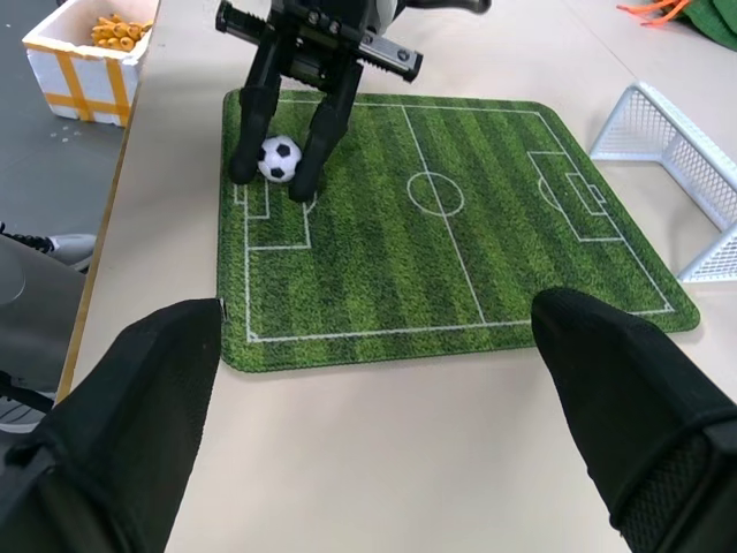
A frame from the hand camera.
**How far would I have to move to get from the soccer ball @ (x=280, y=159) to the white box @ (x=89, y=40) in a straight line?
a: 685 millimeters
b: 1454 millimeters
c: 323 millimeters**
b: 1454 millimeters

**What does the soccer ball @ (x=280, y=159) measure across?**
18 millimeters

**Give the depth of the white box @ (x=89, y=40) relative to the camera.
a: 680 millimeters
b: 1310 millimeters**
b: 1310 millimeters

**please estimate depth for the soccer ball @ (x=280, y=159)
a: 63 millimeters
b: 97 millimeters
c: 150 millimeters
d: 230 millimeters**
d: 230 millimeters

